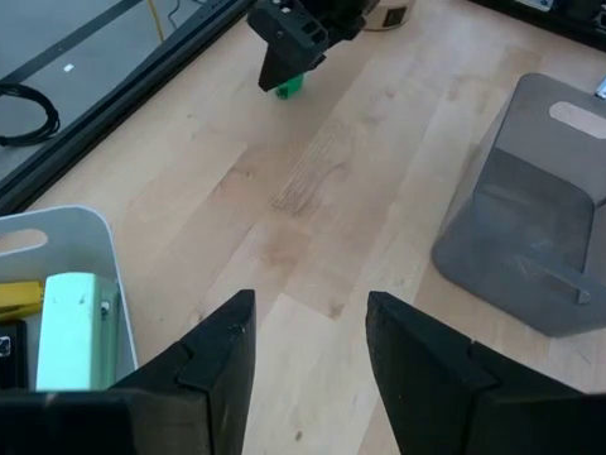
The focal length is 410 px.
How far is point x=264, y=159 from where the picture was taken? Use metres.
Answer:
Close to 0.376m.
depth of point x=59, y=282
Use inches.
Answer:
Close to 8.9in.
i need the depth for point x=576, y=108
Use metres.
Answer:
That's 0.388m.
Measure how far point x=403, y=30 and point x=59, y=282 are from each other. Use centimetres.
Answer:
About 49.1cm.
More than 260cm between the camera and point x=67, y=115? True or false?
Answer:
False.
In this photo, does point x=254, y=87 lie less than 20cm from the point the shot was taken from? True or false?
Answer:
False.
